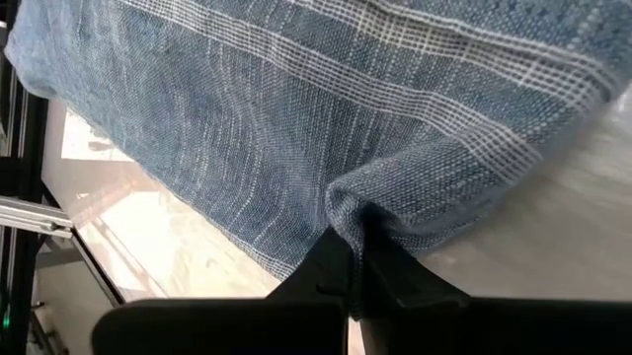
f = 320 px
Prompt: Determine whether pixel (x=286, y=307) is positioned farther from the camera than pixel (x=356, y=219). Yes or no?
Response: no

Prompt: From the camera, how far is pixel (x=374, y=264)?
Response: 2.9in

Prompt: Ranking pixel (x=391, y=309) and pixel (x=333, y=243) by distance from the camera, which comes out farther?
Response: pixel (x=333, y=243)

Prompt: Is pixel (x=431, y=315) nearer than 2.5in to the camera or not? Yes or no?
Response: yes

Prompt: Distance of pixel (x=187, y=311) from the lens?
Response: 1.4in

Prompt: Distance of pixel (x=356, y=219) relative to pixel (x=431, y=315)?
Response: 1.9in

